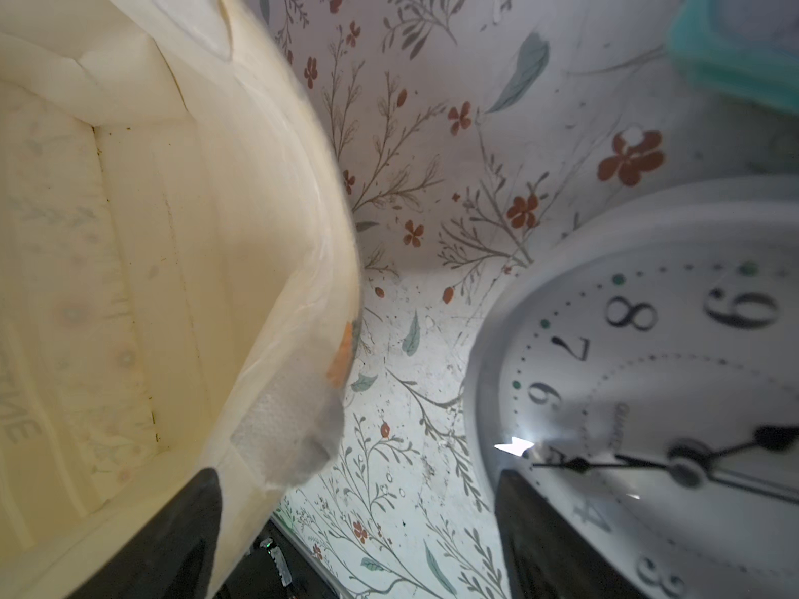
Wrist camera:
does the gripper need to shift left to line up with the alarm clock at 658,381
True or false?
False.
